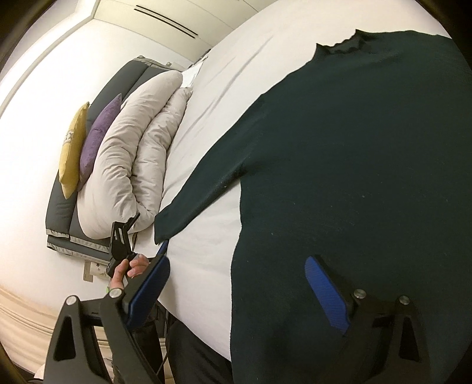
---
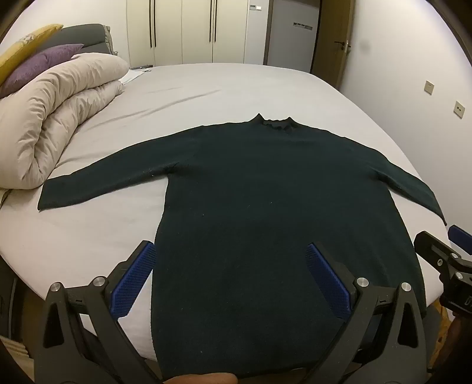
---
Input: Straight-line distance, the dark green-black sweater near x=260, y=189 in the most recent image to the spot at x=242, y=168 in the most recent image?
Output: It comes to 59 mm.
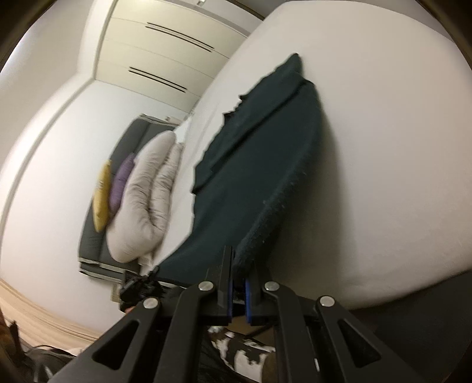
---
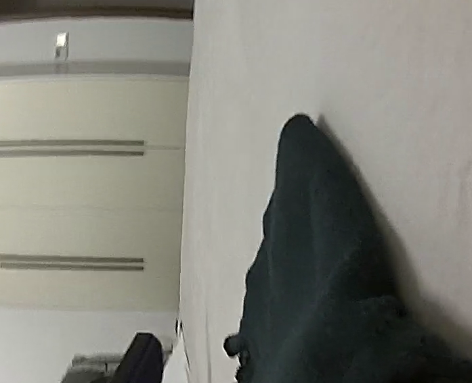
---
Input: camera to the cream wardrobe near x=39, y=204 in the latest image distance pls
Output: About 2376 mm.
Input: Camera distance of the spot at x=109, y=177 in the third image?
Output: 993 mm or so.
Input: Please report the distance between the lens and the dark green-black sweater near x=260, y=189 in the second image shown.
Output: The depth is 305 mm.
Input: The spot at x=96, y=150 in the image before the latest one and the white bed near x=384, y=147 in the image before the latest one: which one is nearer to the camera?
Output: Pretty sure it's the white bed near x=384, y=147 in the image before the latest one.
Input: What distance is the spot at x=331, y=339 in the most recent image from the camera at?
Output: Around 120 mm.
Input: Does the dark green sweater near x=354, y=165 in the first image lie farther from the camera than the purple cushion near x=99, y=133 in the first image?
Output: No.
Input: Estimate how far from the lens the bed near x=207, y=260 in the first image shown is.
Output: It's 305 mm away.
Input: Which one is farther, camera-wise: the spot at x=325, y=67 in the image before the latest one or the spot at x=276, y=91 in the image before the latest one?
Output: Looks like the spot at x=276, y=91 in the image before the latest one.
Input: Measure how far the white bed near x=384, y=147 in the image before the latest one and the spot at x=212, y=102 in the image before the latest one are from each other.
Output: Best guess: 1030 mm.
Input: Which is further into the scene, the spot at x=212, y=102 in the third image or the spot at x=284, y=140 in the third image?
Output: The spot at x=212, y=102 in the third image is farther.
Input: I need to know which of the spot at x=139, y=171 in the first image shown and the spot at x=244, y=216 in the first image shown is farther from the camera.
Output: The spot at x=139, y=171 in the first image shown sits farther back.
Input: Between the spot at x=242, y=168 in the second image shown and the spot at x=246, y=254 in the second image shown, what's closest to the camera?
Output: Closer: the spot at x=246, y=254 in the second image shown
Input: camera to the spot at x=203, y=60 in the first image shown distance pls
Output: The depth is 1116 mm.
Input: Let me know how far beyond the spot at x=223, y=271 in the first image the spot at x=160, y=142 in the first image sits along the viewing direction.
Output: Looks like 408 mm.
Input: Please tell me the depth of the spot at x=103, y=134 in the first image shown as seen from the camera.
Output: It's roughly 592 mm from the lens.
